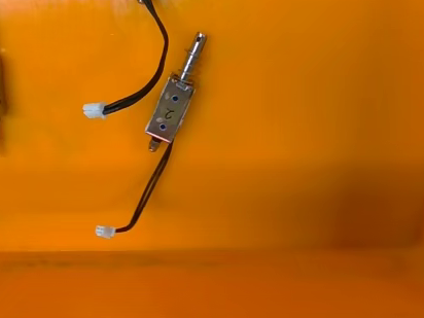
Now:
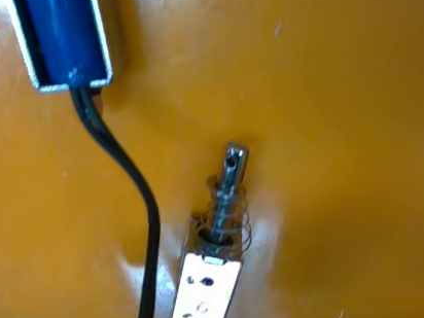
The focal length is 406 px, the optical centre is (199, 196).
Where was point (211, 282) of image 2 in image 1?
[176, 99]
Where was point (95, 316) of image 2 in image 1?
[96, 133]
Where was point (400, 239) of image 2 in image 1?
[267, 108]
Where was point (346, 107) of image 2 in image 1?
[251, 31]
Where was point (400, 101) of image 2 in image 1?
[274, 34]
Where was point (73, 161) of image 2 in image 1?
[118, 28]
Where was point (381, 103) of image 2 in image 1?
[266, 33]
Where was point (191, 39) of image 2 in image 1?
out of view
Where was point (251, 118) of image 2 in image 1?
[210, 26]
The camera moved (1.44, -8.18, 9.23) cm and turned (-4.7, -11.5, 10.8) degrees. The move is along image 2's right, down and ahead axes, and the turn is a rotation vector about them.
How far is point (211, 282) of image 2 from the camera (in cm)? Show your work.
In image 1: (176, 99)
Lens distortion: small
Without the rotation = (176, 99) rotated by (4.7, 11.5, -10.8) degrees = (236, 61)
Disparity in y = 61 - 282 = -221 px
Pixels from centre = 61 - 196 = -135 px
Depth = (focal length * move down - pixels from centre * move ahead) / disparity = (406 * (-8.18) - (-135) * 9.23) / (-221) = (-3321.08 - (-1246.05)) / (-221) = -2075.03 / (-221) = 9.4 cm
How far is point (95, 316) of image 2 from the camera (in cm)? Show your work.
In image 1: (96, 133)
Lens distortion: small
Without the rotation = (96, 133) rotated by (4.7, 11.5, -10.8) degrees = (166, 114)
Disparity in y = 114 - 316 = -202 px
Pixels from centre = 114 - 196 = -82 px
Depth = (focal length * move down - pixels from centre * move ahead) / disparity = (406 * (-8.18) - (-82) * 9.23) / (-202) = (-3321.08 - (-756.86)) / (-202) = -2564.22 / (-202) = 12.7 cm
